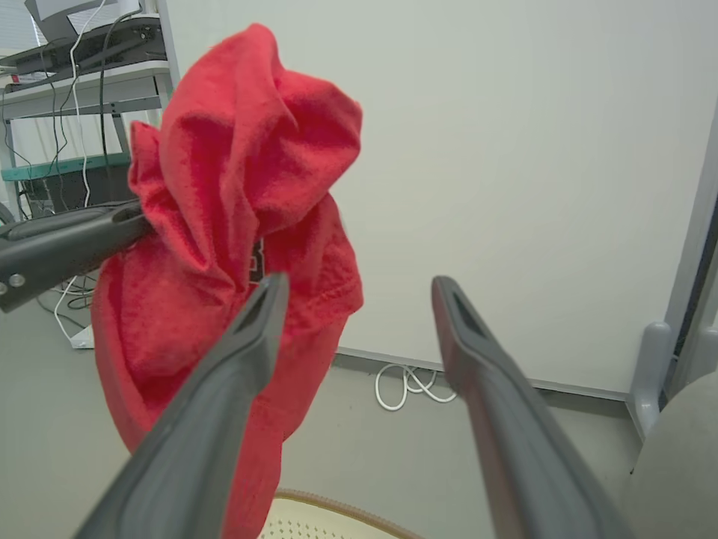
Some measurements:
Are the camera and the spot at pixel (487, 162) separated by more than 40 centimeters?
yep

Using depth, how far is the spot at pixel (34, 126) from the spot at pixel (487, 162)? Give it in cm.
approx. 169.0 centimeters

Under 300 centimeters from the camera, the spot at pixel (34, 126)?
yep

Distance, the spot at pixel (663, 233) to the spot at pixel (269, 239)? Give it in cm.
approx. 67.9 centimeters

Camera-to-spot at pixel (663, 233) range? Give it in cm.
approx. 57.7 centimeters

